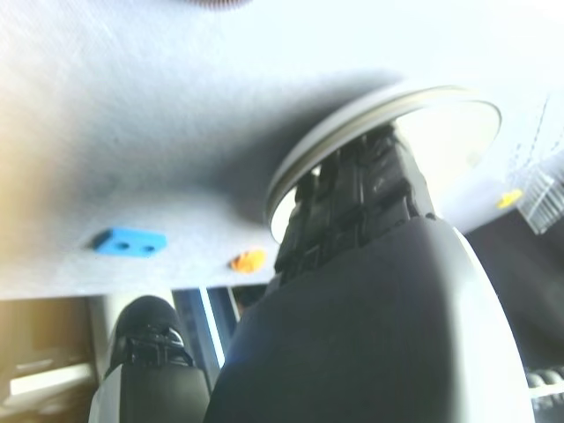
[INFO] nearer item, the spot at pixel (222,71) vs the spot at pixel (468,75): spot at pixel (222,71)
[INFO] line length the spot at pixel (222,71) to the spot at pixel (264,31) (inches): 1.0
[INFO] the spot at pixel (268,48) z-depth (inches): 5.2
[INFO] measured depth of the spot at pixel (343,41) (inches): 5.7
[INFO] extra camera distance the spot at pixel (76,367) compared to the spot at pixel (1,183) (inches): 15.9
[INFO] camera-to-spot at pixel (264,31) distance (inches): 4.9
